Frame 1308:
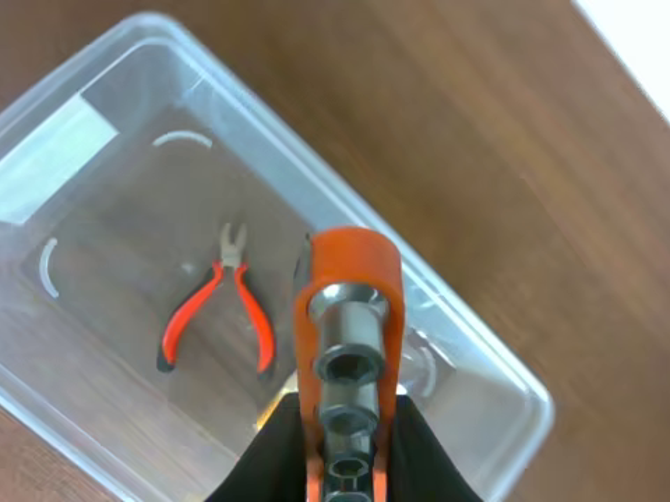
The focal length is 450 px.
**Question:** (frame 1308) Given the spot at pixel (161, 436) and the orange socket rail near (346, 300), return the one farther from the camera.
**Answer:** The spot at pixel (161, 436)

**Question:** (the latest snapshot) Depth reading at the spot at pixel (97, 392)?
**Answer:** ~30.5 centimetres

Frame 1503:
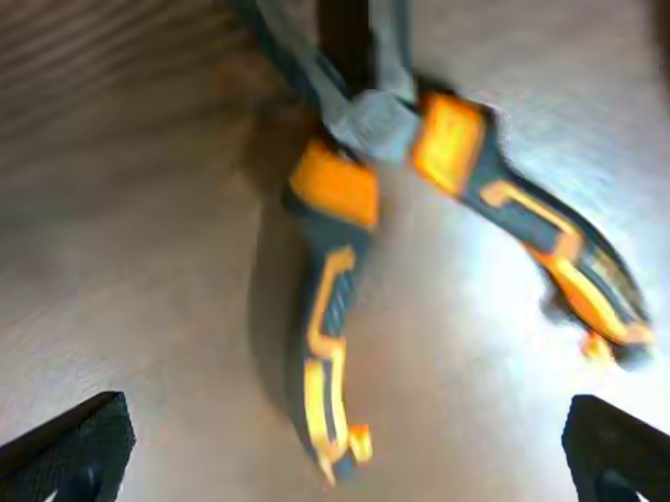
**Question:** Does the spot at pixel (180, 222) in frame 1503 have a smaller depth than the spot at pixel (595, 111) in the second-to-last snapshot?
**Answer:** Yes

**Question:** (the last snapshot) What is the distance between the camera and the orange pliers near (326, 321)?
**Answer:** ~11.3 centimetres

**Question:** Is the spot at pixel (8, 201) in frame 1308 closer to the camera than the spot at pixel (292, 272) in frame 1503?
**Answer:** No

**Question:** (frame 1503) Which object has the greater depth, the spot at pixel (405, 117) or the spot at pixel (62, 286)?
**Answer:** The spot at pixel (62, 286)

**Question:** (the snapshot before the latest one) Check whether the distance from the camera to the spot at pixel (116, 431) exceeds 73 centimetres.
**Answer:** No

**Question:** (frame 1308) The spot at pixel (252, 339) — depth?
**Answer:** ~32.6 centimetres

